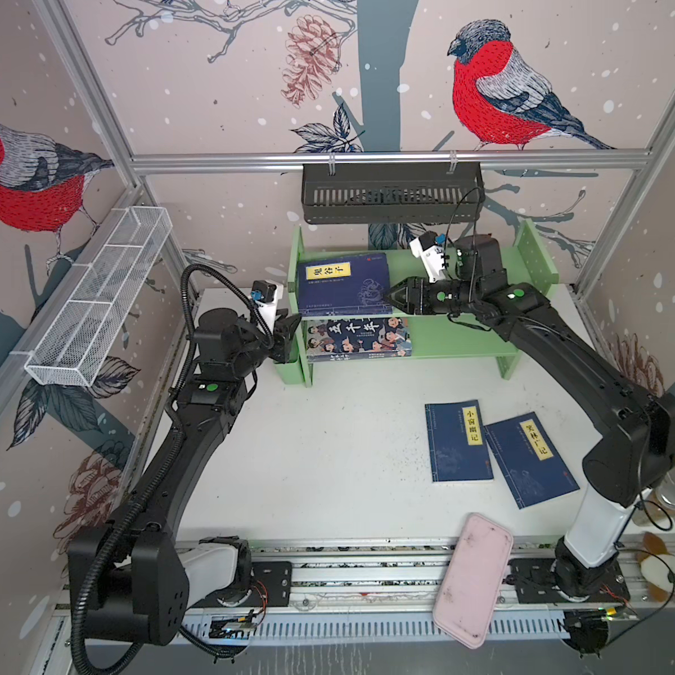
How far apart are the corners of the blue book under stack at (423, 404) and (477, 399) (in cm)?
12.6
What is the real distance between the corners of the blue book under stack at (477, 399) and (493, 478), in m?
0.18
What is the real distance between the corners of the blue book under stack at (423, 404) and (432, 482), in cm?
17.9
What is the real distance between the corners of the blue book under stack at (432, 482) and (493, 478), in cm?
12.7
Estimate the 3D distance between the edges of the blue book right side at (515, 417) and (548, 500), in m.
0.18
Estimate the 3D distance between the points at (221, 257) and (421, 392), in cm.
69.1
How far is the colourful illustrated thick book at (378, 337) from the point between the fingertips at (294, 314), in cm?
22.0
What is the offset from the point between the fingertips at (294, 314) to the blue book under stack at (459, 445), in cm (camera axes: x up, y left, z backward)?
-28.9, -34.7, -11.8
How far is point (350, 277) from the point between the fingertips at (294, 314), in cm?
13.7
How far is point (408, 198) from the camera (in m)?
1.06
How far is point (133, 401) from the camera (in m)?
0.99
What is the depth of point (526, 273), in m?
0.89
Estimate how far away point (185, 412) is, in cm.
54.9
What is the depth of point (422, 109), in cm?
89.1
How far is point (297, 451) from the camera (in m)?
0.91
